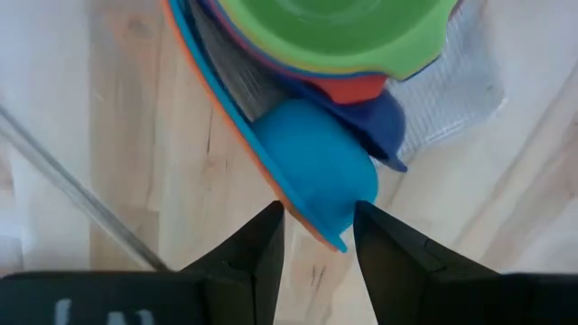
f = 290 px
the spot at (265, 202) depth:
0.18 metres
line length the spot at (265, 202) to the spot at (58, 173):
0.12 metres
measured depth of the spot at (500, 176):
0.18 metres
lens-to-spot at (58, 173) distance:
0.17 metres
